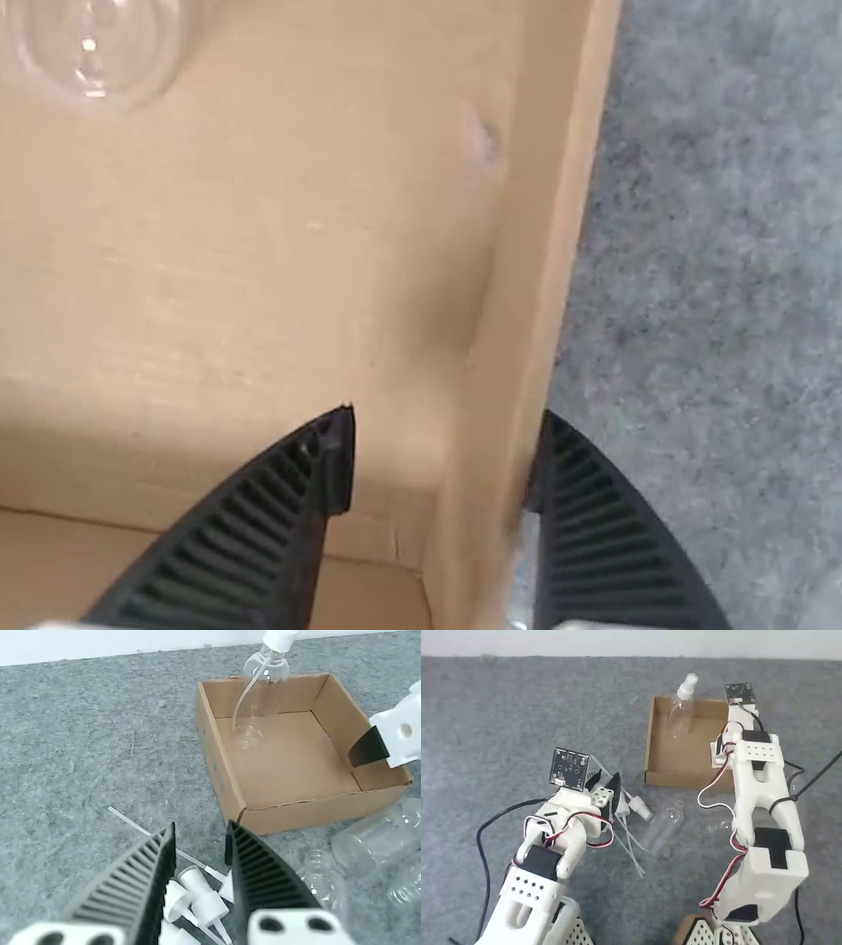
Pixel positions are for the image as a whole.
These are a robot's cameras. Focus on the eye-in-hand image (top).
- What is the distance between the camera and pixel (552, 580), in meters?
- About 0.090 meters
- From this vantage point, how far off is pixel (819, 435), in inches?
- About 6.6 inches
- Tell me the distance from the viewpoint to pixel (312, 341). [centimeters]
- About 17.4 centimeters
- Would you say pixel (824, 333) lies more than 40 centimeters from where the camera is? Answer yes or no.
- No
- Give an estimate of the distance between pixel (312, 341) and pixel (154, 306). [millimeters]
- About 42 millimeters
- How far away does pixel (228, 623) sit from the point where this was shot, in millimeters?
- About 82 millimeters
